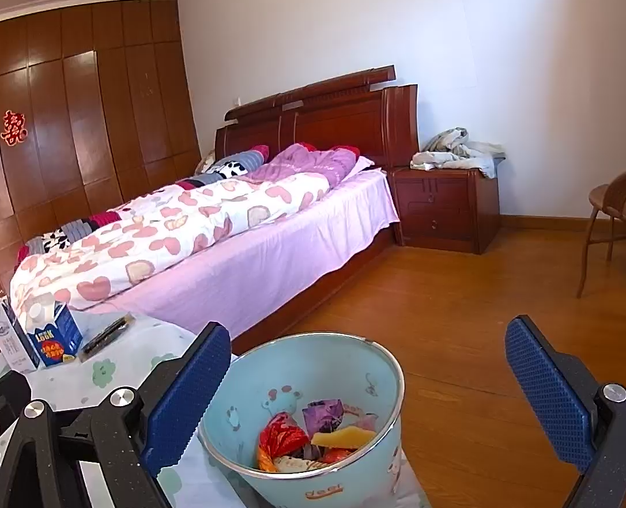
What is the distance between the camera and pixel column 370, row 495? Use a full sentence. Measured from the camera, pixel column 370, row 495 is 0.31m away.
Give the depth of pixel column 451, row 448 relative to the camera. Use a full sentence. The distance from the camera to pixel column 451, row 448 is 0.81m.
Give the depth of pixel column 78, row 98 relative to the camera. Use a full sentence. Pixel column 78, row 98 has a depth from the camera of 2.75m.
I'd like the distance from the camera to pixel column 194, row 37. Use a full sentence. From the viewpoint of this photo, pixel column 194, row 37 is 3.30m away.
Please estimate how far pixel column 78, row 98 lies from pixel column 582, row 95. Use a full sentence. Between pixel column 78, row 98 and pixel column 582, row 95, the distance is 4.15m.
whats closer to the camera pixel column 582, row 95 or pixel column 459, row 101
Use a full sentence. Of pixel column 582, row 95 and pixel column 459, row 101, nearest the camera position is pixel column 582, row 95.
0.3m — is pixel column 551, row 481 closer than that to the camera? no
